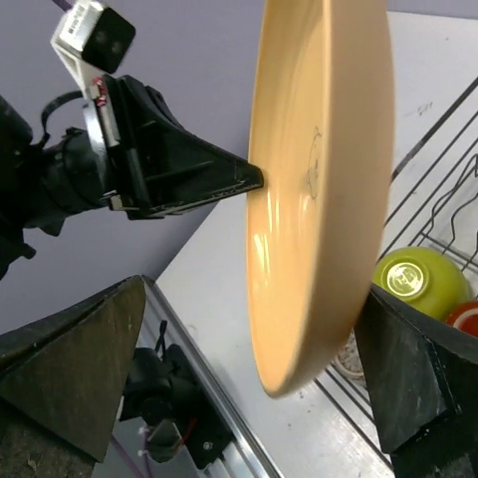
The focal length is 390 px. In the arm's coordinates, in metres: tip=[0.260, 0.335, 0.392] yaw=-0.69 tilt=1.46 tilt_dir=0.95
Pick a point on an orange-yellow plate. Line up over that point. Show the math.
Orange-yellow plate: at (310, 45)
Going straight down, the gripper lands at: (454, 411)
Gap right in the picture ≈ 0.034 m (measured in the arm's xy plane; from this camera angle, the point appears left of the landing spot)
Gap up in the picture ≈ 0.135 m
Picture right, in the arm's axes = (cos(yaw), sin(yaw)) = (cos(-0.69), sin(-0.69)) = (0.771, -0.637)
Picture up, in the arm's axes = (-sin(yaw), cos(yaw)) = (0.637, 0.771)
Move = gap right × picture right + gap up × picture up = 0.034 × (0.771, -0.637) + 0.135 × (0.637, 0.771) = (0.112, 0.082) m
Target = tip + move = (0.260, 0.335) + (0.112, 0.082) = (0.372, 0.417) m
Distance to move = √(0.112² + 0.082²) = 0.139 m
Lined up to begin with (within 0.02 m)? 0.139 ≥ 0.02, so no
